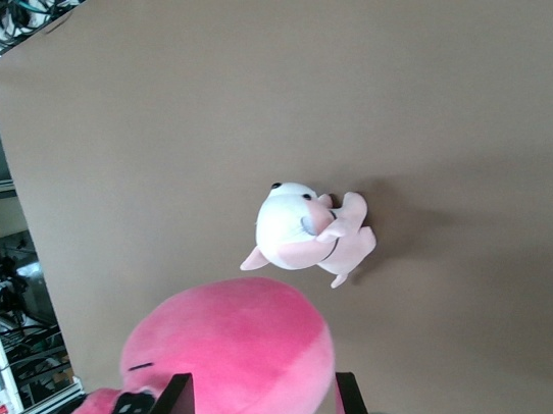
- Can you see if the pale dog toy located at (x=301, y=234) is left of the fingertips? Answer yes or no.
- no
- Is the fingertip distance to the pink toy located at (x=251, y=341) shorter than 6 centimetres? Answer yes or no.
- yes
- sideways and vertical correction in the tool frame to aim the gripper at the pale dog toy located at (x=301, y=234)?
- right by 28 millimetres; up by 39 millimetres
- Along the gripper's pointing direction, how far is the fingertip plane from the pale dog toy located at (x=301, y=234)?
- 311 millimetres
